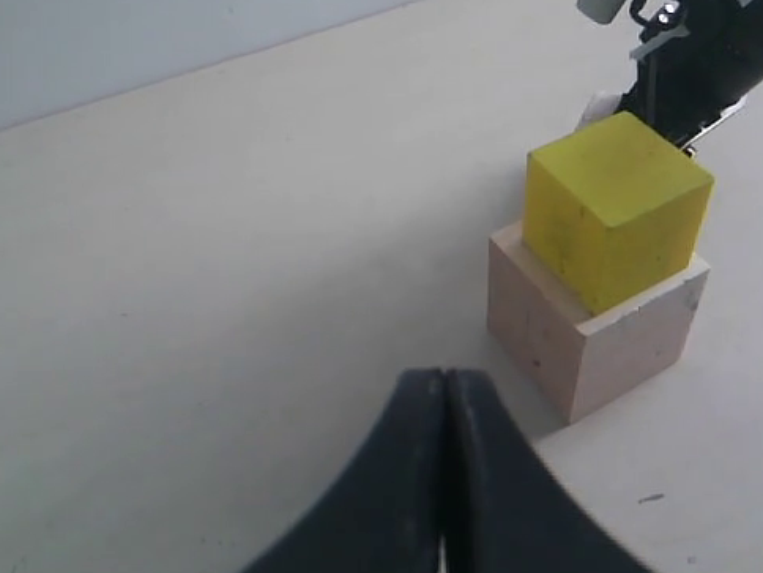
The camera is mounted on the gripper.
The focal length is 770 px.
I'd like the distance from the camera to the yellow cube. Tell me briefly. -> From where the picture was taken, the yellow cube is about 33.0 cm away.
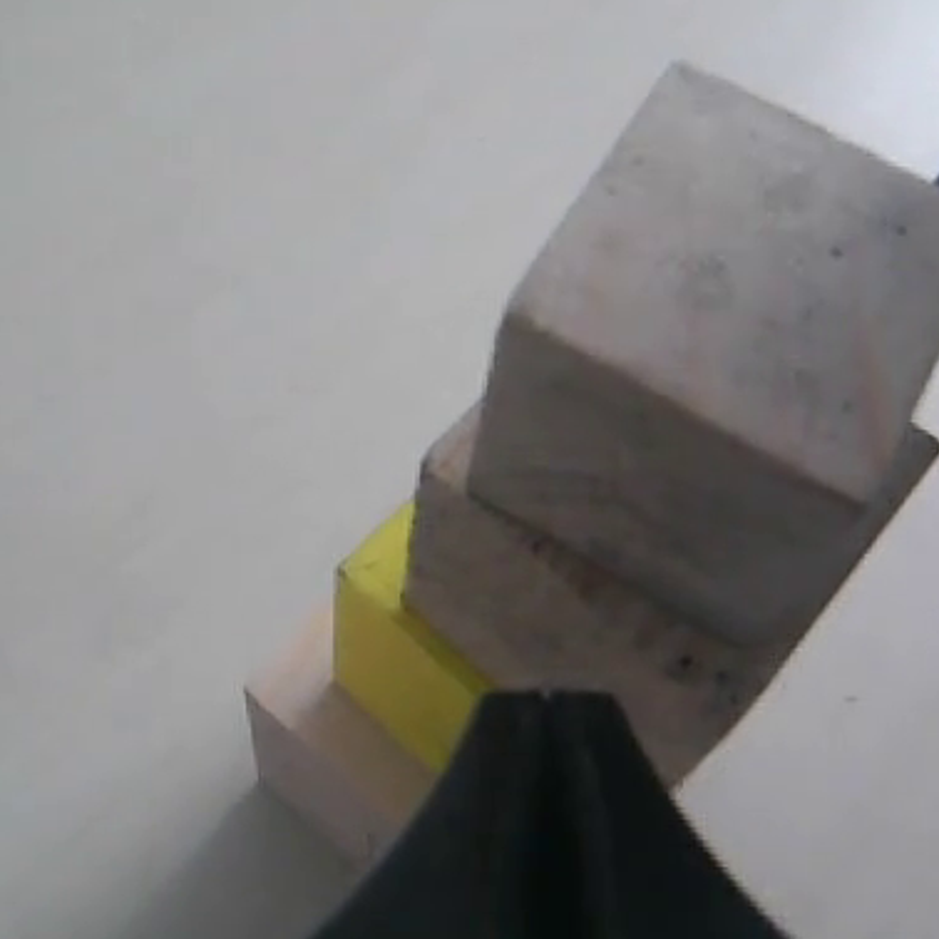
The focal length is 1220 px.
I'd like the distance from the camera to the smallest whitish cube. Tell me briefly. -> From where the picture was taken, the smallest whitish cube is about 11.5 cm away.
